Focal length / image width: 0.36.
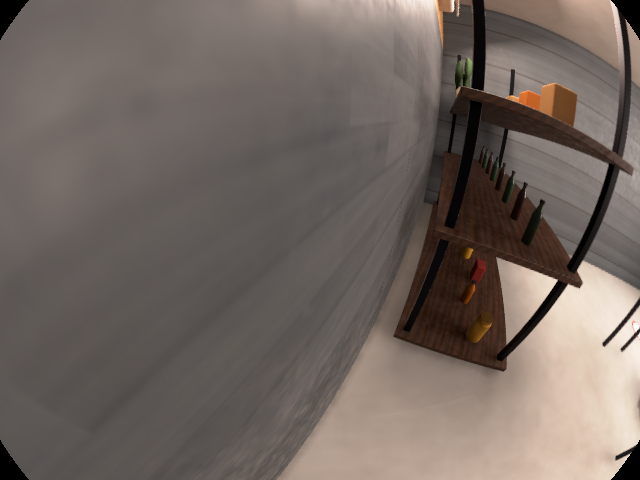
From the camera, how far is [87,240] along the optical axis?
0.063 m

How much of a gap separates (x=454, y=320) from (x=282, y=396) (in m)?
1.522

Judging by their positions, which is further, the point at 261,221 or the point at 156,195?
the point at 261,221

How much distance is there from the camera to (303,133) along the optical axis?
185mm

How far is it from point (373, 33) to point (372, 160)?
8.77 inches

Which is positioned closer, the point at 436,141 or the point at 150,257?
the point at 150,257

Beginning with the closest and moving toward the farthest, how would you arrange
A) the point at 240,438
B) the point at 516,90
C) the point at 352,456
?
the point at 240,438
the point at 352,456
the point at 516,90

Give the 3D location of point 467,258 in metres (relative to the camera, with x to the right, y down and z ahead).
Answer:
(1.503, 0.189, 1.979)

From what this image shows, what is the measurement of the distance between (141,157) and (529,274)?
10.291 feet

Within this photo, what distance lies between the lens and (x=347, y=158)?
0.283m

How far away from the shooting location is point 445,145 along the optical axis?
271.3cm

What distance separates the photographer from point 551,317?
131.3 centimetres

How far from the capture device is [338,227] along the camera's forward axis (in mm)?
325

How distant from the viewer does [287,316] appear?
26.4 centimetres

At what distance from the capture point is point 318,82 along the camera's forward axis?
17.6 centimetres

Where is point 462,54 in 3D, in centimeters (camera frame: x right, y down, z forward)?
(190.3, -247.7, 188.2)

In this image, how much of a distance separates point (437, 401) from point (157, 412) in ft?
4.821

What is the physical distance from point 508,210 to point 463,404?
126.8 cm

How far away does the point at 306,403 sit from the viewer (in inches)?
20.62

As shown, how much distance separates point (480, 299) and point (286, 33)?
2075mm

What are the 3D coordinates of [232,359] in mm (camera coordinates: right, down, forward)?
(-84, 114, 186)

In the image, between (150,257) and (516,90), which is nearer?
(150,257)

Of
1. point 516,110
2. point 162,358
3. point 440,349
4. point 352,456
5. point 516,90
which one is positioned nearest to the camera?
point 162,358
